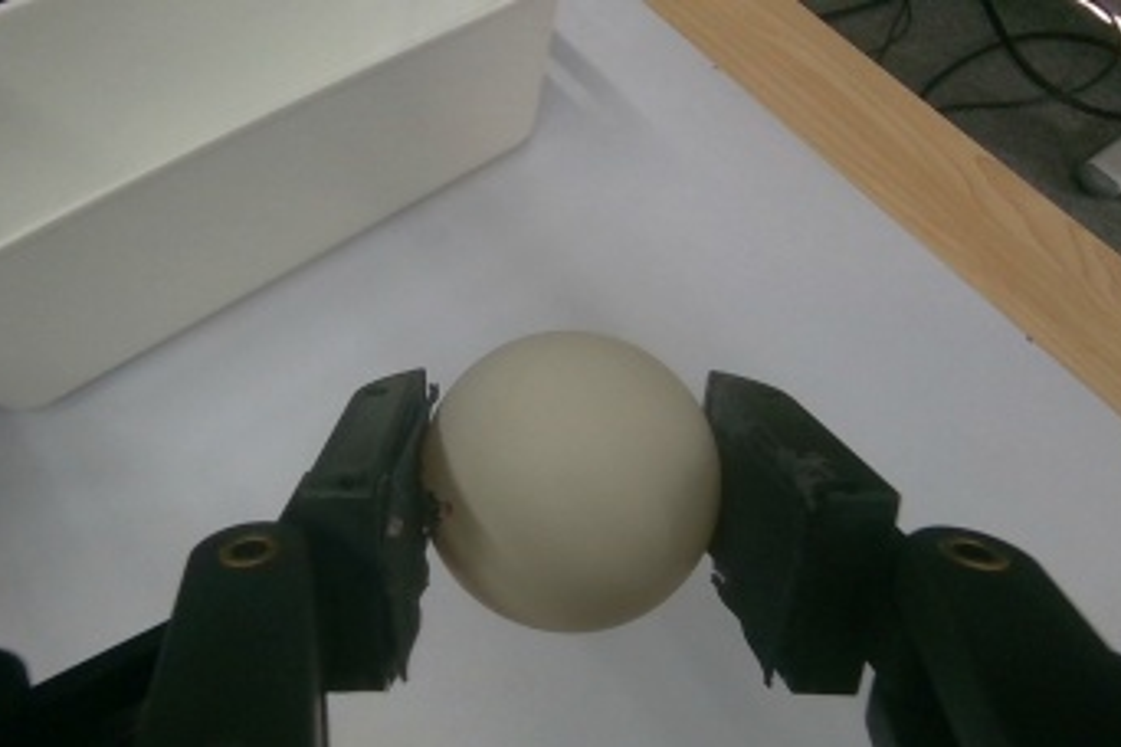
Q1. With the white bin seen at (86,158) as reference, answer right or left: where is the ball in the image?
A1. right

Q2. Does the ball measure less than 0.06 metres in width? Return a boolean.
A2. true

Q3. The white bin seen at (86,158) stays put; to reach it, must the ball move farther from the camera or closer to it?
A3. farther

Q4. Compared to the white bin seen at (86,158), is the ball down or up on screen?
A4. down

